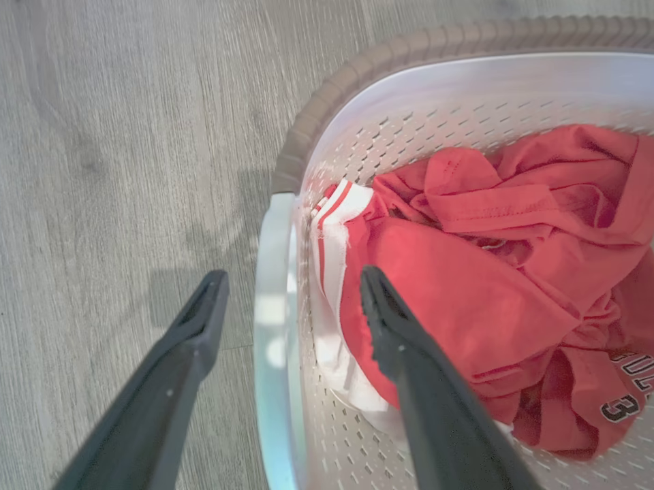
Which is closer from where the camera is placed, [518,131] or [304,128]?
[304,128]

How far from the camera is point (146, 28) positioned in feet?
0.84

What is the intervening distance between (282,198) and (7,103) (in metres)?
0.30

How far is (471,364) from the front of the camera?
21.7 centimetres

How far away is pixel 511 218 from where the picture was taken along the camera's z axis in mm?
210

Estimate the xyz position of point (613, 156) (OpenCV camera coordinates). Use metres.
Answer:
(0.177, -0.055, 0.210)

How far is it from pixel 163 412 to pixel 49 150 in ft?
0.95

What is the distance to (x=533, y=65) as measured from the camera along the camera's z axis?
0.14 metres

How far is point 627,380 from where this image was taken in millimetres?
241

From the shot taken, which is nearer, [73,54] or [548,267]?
[548,267]

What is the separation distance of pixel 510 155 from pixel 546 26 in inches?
3.69

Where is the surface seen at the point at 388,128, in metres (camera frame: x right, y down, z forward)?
(0.032, -0.060, 0.173)

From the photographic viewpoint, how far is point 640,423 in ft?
0.74

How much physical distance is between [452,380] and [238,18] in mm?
308

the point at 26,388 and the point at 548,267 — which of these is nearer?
the point at 548,267

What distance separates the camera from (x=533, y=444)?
21.8 cm

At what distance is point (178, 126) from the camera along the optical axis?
26.0 cm

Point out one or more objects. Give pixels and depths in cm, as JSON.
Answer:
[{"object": "white side handle", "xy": [272, 320], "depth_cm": 10.7}]
